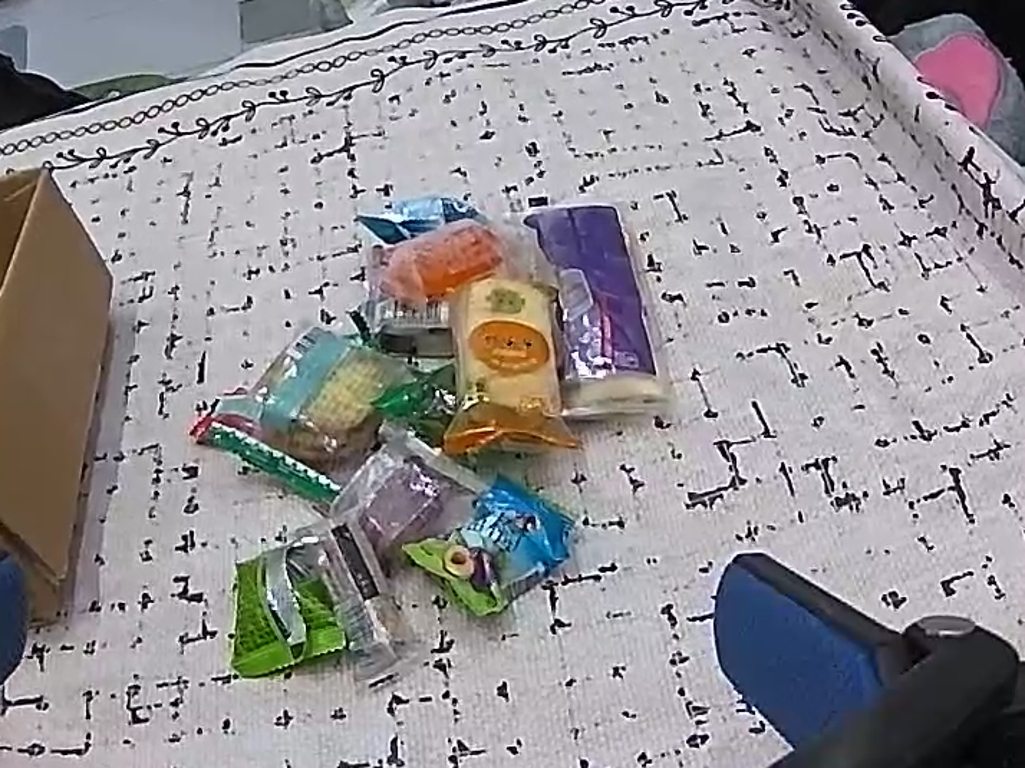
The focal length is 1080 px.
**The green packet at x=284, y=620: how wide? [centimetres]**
3.7 cm.

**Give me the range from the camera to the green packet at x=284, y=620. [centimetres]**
37.8 cm.

